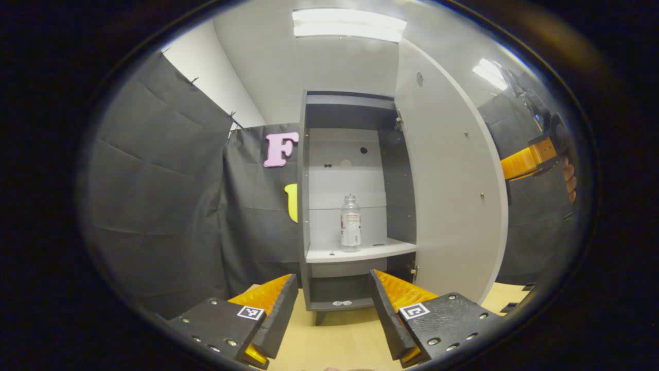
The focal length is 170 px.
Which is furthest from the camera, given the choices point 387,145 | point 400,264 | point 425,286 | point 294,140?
point 294,140

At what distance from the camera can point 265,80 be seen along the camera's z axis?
1995mm

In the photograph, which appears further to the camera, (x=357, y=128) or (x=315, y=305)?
(x=357, y=128)

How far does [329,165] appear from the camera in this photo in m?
0.788

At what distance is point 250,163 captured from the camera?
117.5 centimetres

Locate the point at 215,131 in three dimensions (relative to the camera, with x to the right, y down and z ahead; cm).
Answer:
(-93.3, -51.3, 104.9)

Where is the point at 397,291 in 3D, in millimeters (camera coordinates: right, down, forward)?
(52, 91, 93)

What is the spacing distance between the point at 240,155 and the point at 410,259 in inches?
53.78

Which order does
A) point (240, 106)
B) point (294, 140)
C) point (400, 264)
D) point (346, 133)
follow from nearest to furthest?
1. point (400, 264)
2. point (346, 133)
3. point (294, 140)
4. point (240, 106)

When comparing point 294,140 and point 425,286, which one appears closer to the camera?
point 425,286

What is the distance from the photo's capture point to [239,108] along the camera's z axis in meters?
2.024

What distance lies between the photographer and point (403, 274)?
1.647 ft

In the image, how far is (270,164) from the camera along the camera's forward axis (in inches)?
47.35

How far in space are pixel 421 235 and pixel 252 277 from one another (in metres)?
1.074

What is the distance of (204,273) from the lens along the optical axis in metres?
0.644

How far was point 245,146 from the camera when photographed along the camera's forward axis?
1238 millimetres

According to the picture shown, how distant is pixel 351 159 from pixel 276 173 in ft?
2.010

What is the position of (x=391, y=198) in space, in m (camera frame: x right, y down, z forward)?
(0.280, 0.061, 0.696)

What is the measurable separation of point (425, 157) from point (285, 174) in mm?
951

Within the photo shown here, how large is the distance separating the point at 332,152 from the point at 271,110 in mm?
2888

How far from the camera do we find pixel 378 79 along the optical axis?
203.9cm

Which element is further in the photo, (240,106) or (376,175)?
(240,106)

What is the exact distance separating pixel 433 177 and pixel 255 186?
106.7 centimetres
